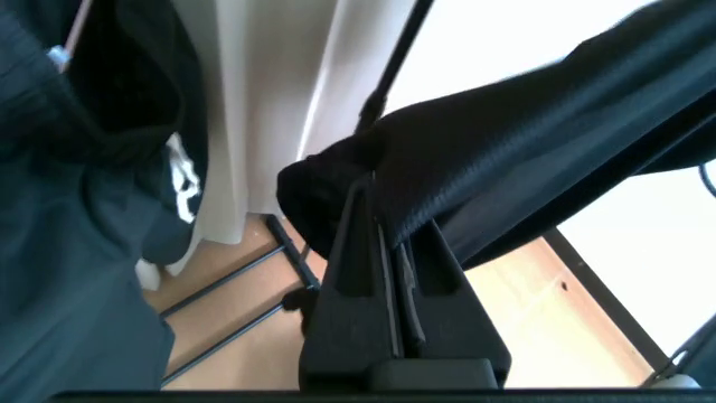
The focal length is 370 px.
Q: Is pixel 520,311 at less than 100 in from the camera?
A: yes
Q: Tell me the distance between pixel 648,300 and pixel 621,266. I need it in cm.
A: approx. 15 cm
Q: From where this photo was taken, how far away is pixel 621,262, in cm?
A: approx. 136 cm
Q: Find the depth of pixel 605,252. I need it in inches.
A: approx. 55 in
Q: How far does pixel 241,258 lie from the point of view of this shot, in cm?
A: approx. 121 cm
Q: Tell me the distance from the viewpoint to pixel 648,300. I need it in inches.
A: approx. 53 in
